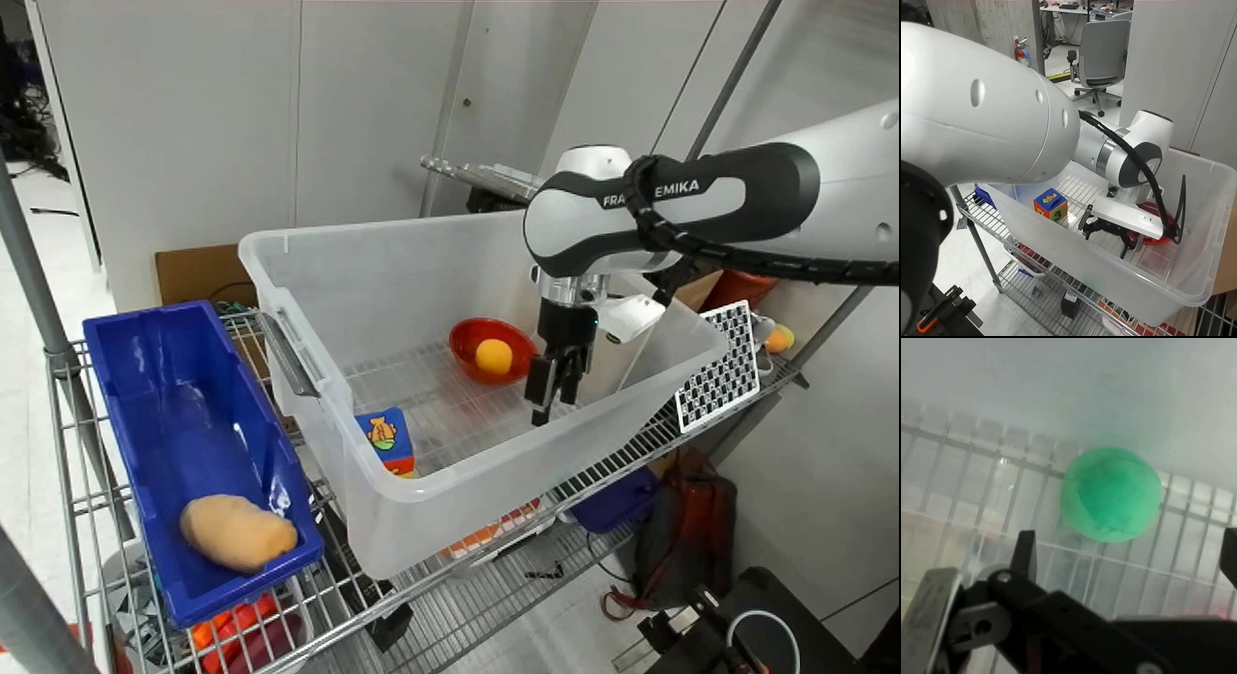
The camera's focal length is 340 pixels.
Query: What's the z-distance of the round green toy at column 1111, row 496 from the camera in mm?
Result: 200
Query: closer to camera: the spot at column 1152, row 621 or the spot at column 1153, row 480?
Result: spot at column 1152, row 621
Query: Find the real distance, not the image one, between the round green toy at column 1111, row 496 and the spot at column 1106, row 645. [mm]
Result: 131
